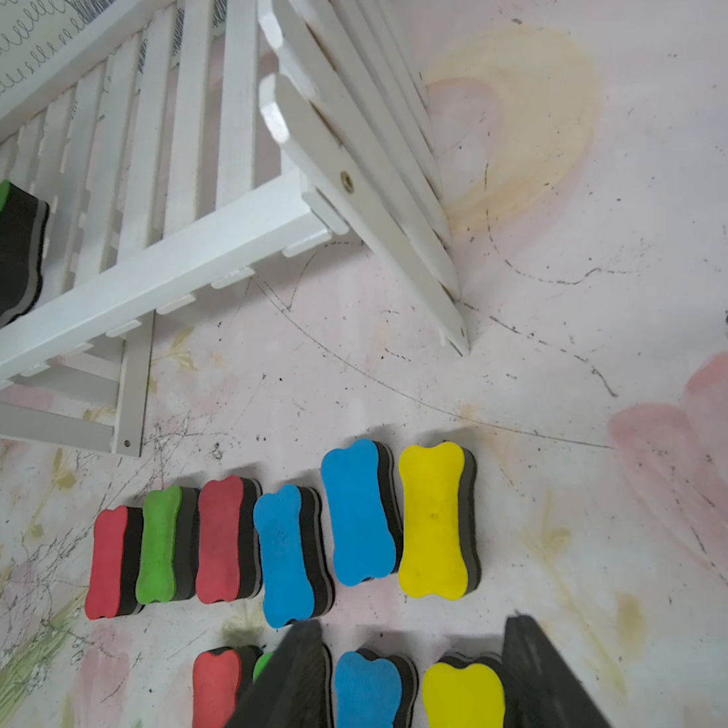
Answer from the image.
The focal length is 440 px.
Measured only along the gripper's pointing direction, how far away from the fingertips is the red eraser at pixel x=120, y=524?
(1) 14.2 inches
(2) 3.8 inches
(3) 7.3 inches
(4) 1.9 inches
3
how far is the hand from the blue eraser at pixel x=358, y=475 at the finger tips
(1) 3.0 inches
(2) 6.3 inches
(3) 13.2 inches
2
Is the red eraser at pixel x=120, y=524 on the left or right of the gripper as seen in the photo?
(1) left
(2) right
1
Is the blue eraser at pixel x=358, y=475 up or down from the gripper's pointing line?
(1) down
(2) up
1
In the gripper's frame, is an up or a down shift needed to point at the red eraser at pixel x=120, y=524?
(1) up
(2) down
2
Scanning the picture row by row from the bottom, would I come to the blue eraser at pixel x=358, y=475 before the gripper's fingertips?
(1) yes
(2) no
2
